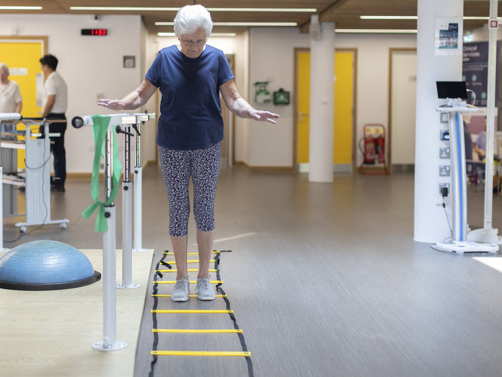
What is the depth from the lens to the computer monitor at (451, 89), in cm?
452.0
